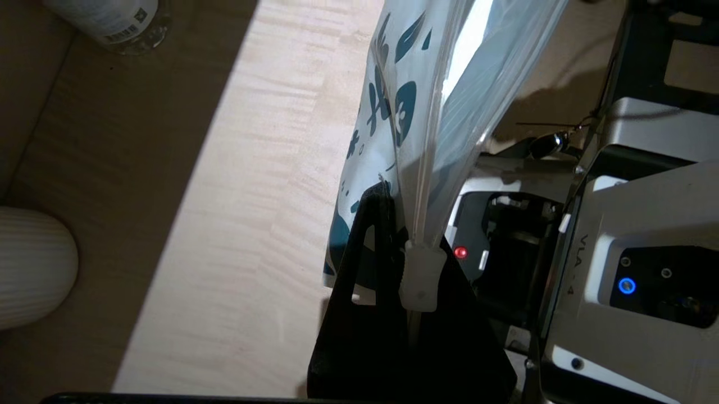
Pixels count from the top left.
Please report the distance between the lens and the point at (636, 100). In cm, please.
about 36.3 centimeters
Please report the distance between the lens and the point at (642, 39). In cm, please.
about 37.9 centimeters
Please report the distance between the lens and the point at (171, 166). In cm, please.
about 29.8 centimeters
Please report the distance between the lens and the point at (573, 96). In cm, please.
about 101.8 centimeters
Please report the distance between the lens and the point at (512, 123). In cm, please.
about 101.7 centimeters
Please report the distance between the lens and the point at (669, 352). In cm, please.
about 20.9 centimeters
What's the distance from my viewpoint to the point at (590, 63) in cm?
about 103.0 centimeters
